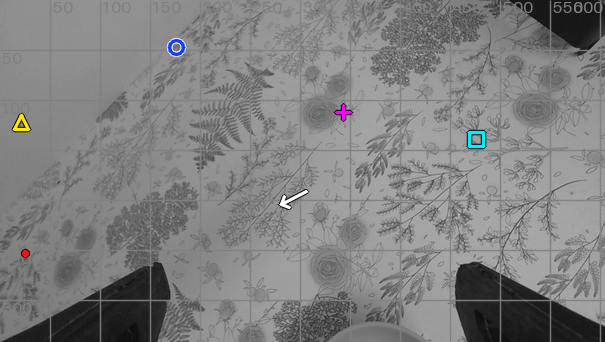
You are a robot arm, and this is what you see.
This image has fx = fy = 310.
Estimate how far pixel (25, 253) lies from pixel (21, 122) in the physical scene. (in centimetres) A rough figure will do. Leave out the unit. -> 17
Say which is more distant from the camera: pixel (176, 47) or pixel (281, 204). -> pixel (176, 47)
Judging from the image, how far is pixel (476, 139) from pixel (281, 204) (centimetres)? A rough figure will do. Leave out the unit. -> 21
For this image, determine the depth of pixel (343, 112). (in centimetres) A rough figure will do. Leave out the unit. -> 35
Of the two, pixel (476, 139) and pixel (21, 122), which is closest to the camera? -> pixel (476, 139)
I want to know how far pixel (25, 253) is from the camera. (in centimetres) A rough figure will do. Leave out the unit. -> 40
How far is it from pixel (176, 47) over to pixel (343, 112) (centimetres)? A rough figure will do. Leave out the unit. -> 28
